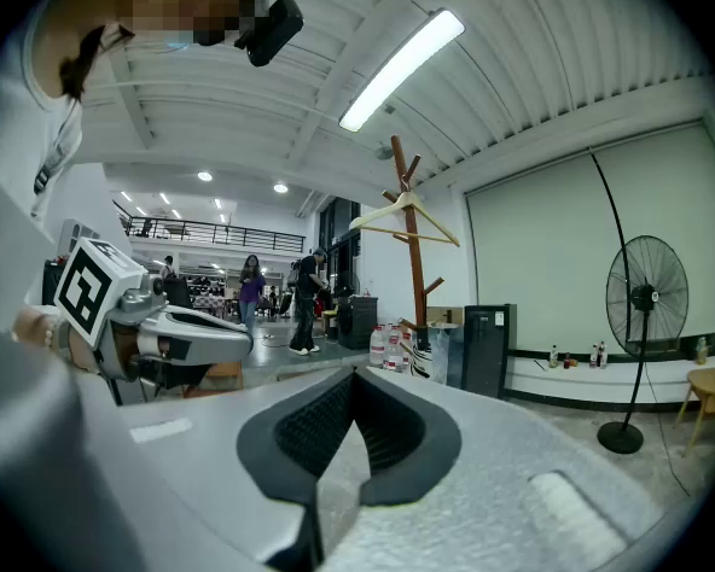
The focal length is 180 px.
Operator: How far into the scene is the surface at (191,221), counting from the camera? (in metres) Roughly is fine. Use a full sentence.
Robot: The surface at (191,221) lies at roughly 4.8 m from the camera.
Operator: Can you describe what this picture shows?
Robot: A fisheye view over a gripper with dark fingertips shows a bright indoor space with a wooden coat rack holding a hanger, a standing fan, bottles and several people.
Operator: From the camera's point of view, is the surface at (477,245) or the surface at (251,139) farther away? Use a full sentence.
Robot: Out of the surface at (251,139) and the surface at (477,245), the one further from the camera is the surface at (477,245).
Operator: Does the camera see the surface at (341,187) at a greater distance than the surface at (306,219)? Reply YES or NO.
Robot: NO
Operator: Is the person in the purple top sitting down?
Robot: No, the person in the purple top is standing upright.
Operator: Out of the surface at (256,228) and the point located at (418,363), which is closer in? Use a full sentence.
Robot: Of the surface at (256,228) and the point located at (418,363), nearest the camera position is the point located at (418,363).
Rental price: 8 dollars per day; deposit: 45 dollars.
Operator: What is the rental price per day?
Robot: 8 dollars per day
